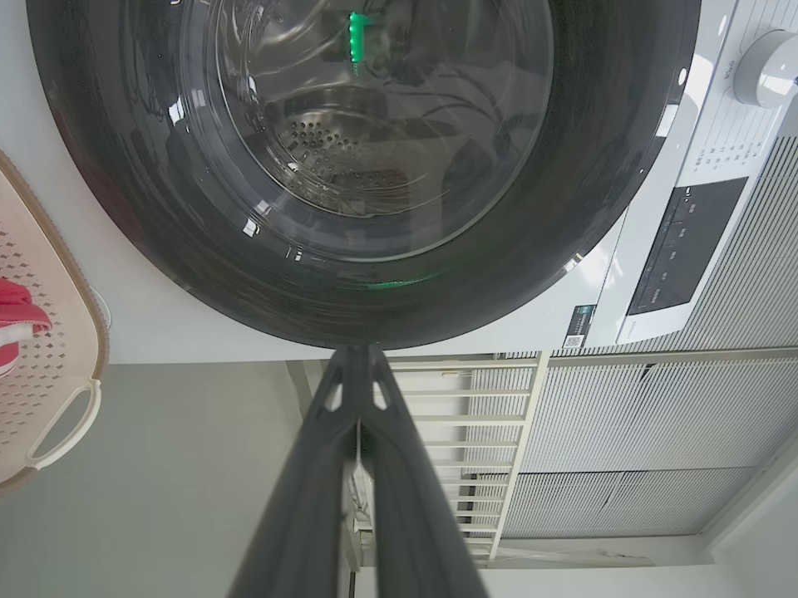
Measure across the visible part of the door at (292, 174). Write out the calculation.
Real size ~ 48.2 cm
Edge pixels: (82, 174), (645, 174)
Size in pixels = 645 - 82 = 563 px
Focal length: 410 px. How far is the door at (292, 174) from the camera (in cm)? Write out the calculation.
Depth = focal length * real size / size in pixels = 410 * 48.2 / 563 = 35.1 cm
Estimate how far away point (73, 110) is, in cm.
32.3
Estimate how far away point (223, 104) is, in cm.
37.6
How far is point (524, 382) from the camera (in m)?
1.726
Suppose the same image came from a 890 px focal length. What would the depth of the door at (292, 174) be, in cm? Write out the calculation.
Depth = focal length * real size / size in pixels = 890 * 48.2 / 563 = 76.2 cm
